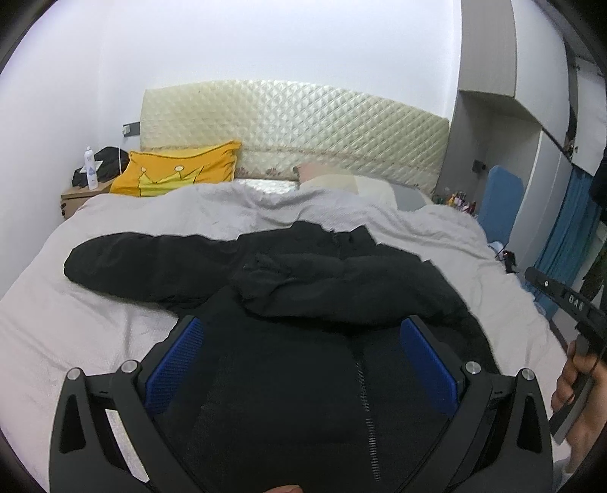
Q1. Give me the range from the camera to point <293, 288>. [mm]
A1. 368 mm

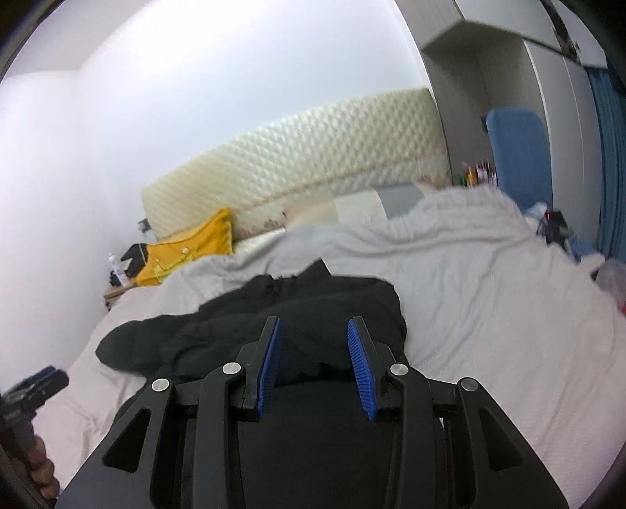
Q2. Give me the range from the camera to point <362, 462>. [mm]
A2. 174 mm

